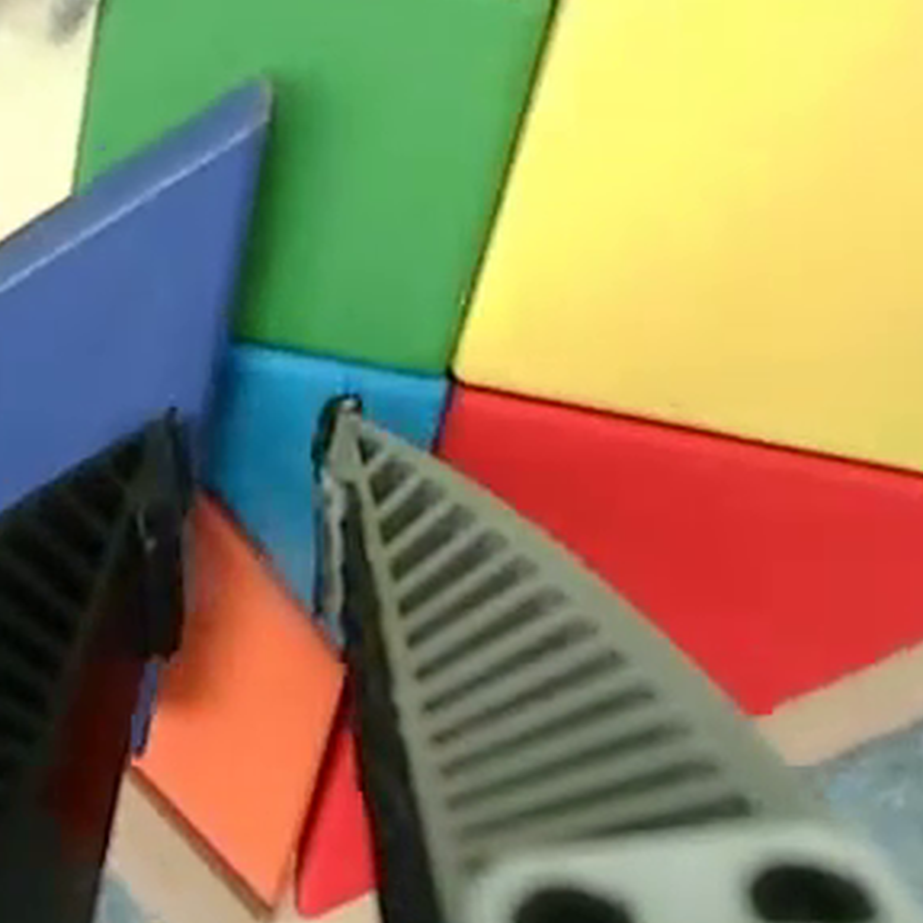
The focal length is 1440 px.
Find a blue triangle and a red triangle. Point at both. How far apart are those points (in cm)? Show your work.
Blue triangle: pixel (84, 331), depth ≈ 12.4 cm
Red triangle: pixel (789, 565), depth ≈ 13.7 cm
Gap in the image plane ≈ 6.9 cm
Depth gap = 13.7 − 12.4 = 1.3 cm
Straight-line distance = √(gap in the image plane² + depth gap²) = √(6.9² + 1.3²) = 7.0 cm
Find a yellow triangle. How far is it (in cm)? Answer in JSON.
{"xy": [767, 235], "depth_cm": 12.4}
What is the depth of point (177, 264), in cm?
11.9
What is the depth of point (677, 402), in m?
0.13
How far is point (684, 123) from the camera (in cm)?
12.0
